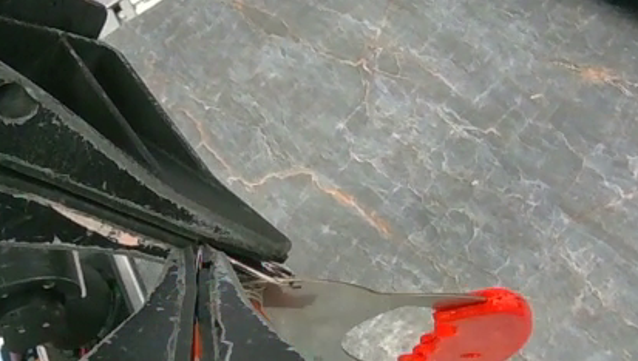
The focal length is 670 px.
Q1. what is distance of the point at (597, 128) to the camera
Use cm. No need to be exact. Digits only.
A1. 45

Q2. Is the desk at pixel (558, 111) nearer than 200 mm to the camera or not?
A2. No

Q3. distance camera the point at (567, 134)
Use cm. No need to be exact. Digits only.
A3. 45

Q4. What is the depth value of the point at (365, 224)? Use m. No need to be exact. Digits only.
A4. 0.46

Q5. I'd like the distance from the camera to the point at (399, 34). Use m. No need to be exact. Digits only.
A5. 0.51

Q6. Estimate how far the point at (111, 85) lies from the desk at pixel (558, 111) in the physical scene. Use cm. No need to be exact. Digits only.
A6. 35

